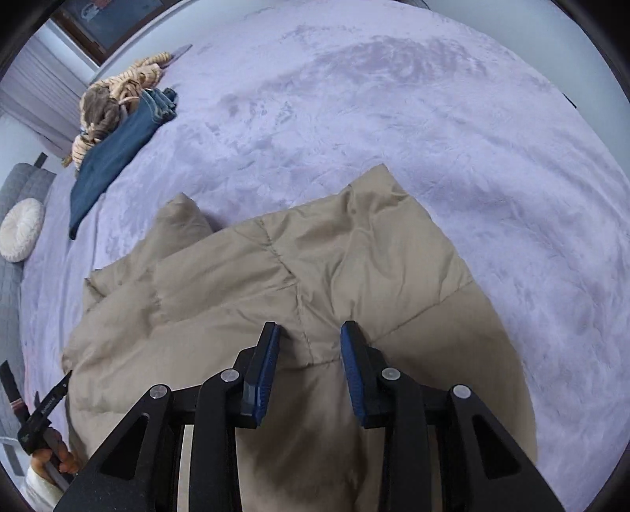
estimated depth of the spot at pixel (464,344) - 10.4 cm
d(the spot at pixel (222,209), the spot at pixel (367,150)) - 13.1 cm
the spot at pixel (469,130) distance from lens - 14.3 cm
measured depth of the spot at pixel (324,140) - 17.9 cm
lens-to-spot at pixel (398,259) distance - 12.5 cm
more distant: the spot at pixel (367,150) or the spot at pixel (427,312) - the spot at pixel (367,150)
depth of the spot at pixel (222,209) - 20.0 cm
